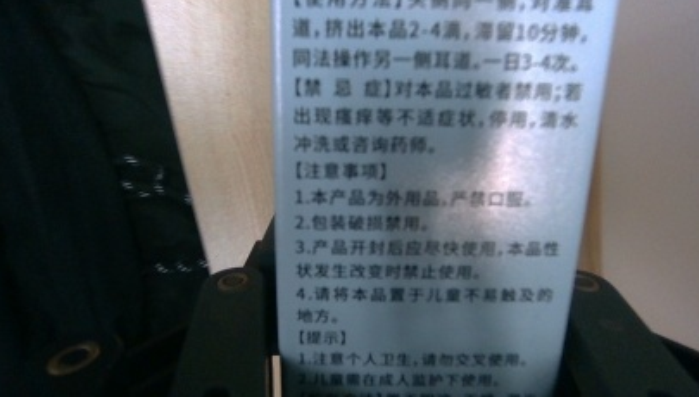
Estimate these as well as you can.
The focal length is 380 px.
From the camera, the spot at pixel (12, 132) is more distant than the spot at pixel (442, 375) by 10.3 cm.
The range from the camera to the spot at pixel (92, 18) is 17.7 cm.
The 3D distance between the spot at pixel (625, 330) and the spot at pixel (12, 132) comes to 23.3 cm.
The distance between the camera and the pale box at (434, 189) comes out to 5.8 cm.
Seen from the camera, of the spot at pixel (625, 330) and the spot at pixel (221, 9) the further one is the spot at pixel (221, 9).
Measured from the camera, the spot at pixel (102, 6) sits behind the spot at pixel (183, 92) by 3.1 cm.
